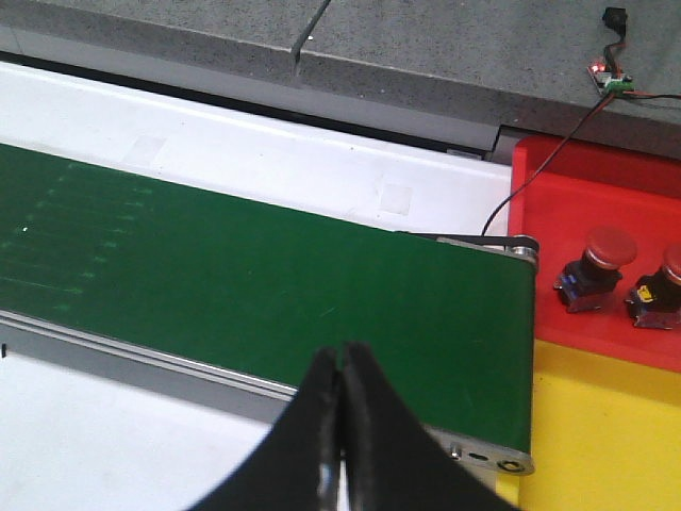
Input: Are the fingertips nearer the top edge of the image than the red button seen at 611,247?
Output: no
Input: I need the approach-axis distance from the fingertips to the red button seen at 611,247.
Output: 0.276 m
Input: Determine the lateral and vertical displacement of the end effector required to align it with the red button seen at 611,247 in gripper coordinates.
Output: right by 0.209 m and down by 0.073 m
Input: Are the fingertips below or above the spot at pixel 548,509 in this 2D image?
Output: above
